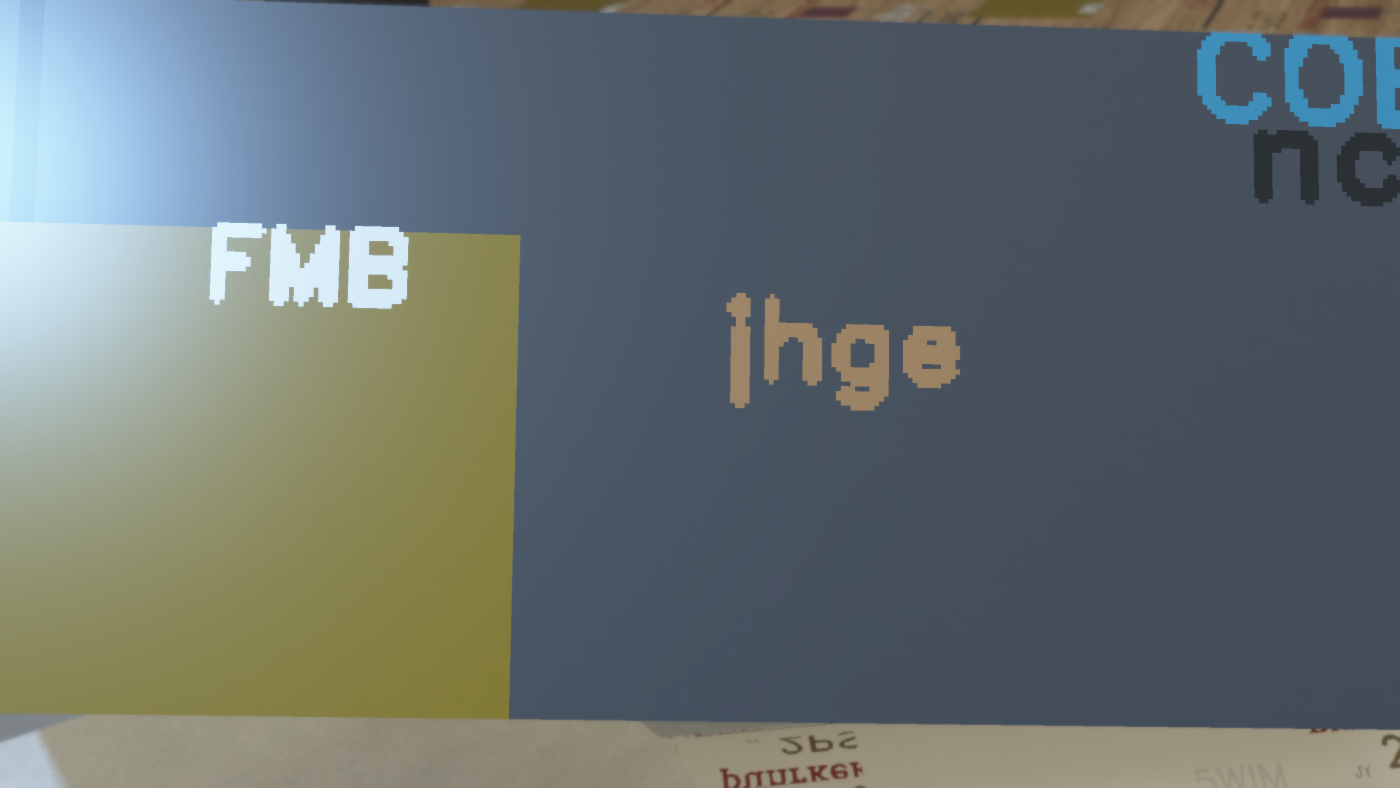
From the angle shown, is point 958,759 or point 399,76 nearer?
point 399,76

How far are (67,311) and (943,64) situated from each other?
0.239ft

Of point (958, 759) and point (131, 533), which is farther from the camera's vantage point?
point (958, 759)

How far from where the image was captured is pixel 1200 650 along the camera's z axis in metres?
0.173

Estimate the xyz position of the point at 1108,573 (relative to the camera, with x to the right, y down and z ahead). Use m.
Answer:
(0.033, 0.014, 0.173)

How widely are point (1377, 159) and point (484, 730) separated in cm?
17.8

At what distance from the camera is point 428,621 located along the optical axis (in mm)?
169

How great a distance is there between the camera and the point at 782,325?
6.83 inches

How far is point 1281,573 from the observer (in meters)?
0.174

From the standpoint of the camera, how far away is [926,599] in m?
0.172

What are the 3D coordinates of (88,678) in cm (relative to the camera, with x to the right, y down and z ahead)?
(-4.7, 2.2, 16.7)

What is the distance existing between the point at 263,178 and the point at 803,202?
0.142ft

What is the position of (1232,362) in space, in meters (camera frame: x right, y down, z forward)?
(0.043, -0.003, 0.175)

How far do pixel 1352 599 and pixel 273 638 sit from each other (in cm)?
8.6

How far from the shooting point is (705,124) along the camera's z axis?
0.175 m

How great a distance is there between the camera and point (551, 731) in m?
0.311

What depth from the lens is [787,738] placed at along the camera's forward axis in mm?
307

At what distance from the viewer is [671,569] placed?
0.171 meters
